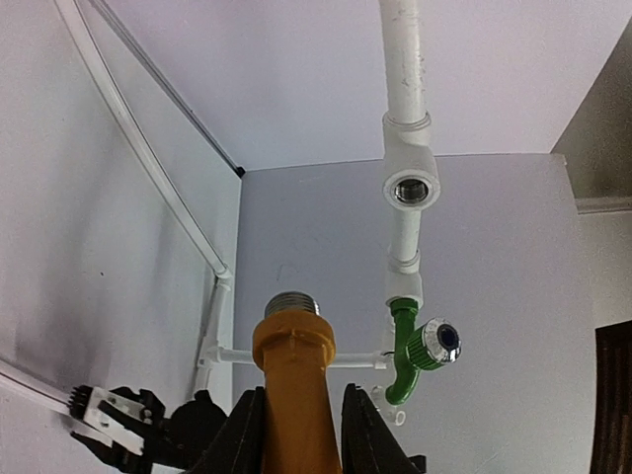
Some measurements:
Someone told to hand over the right one of the dark round socket at (446, 333) and the threaded socket at (290, 300), as seen in this photo, gives the dark round socket at (446, 333). Was that wrong?
[A] yes
[B] no
B
Fill the blank with right or left so the sentence is correct for the camera view: 'The gripper is not to the ___ of the dark round socket at (446, 333).'
[A] right
[B] left
A
